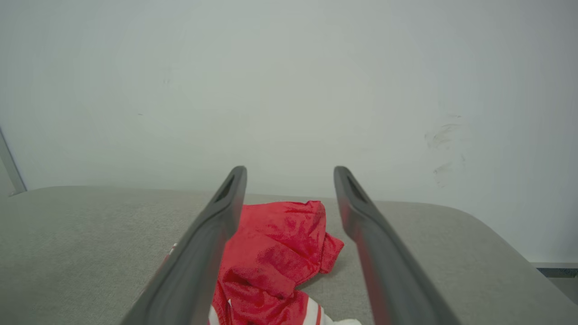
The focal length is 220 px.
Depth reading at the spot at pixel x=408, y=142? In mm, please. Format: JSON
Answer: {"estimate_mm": 576}
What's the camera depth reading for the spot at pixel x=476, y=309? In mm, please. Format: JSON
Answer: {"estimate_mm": 239}
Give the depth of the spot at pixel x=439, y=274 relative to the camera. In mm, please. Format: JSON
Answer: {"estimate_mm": 284}
